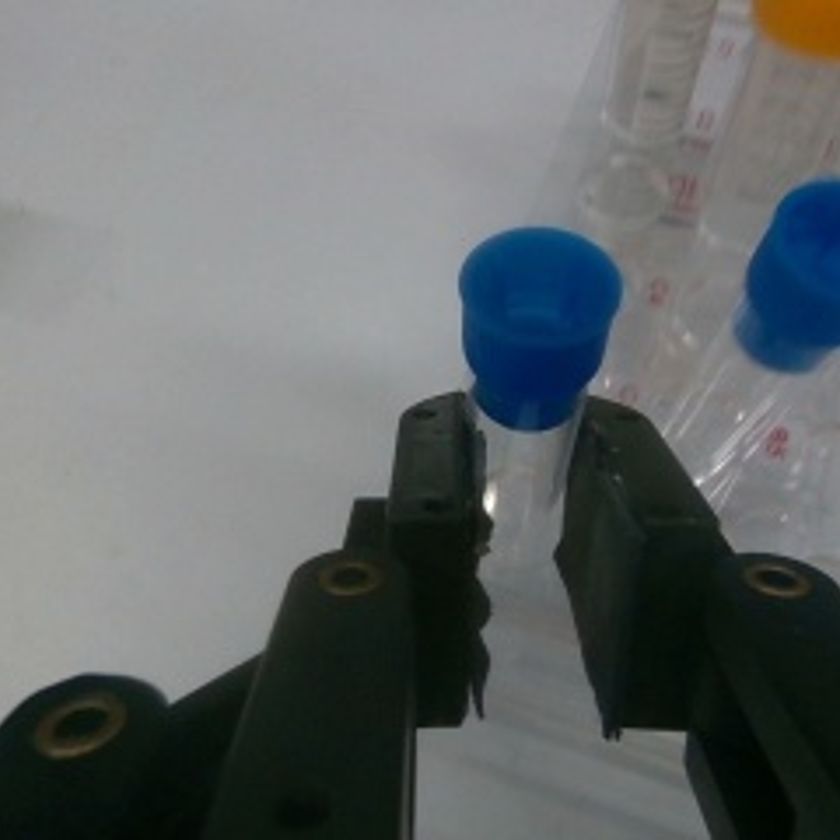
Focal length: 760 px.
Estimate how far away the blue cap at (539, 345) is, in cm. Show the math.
Physical size ≈ 2.1 cm
Edge pixels: (539, 229), (539, 428)
Size in pixels = 428 - 229 = 199 px
Distance = focal length × physical size / size in pixels = 760 × 2.1 / 199 = 8.0 cm
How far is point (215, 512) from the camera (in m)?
0.19
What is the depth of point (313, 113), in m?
0.27
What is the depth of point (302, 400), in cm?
20.9
